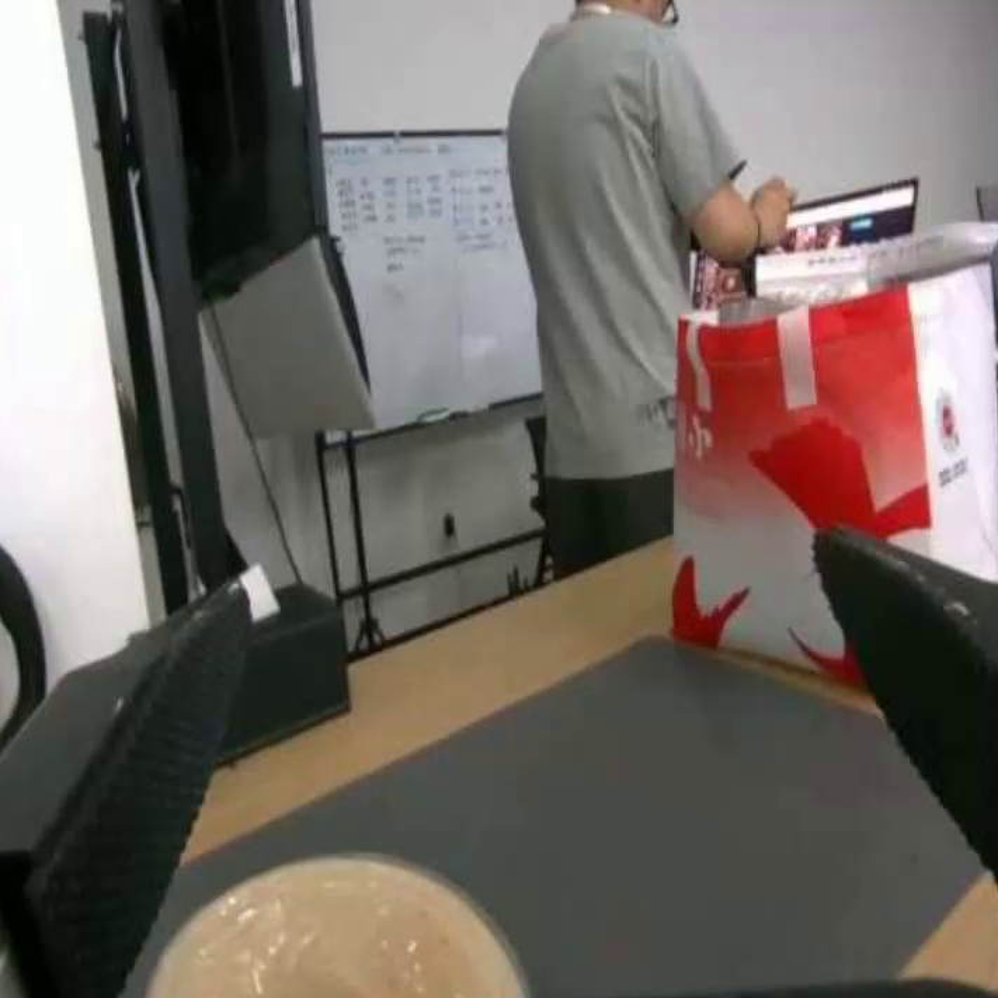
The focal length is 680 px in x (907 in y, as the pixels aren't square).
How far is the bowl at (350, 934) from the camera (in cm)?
36.9
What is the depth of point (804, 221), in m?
1.64
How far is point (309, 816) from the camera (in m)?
0.60
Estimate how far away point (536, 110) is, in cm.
129.7
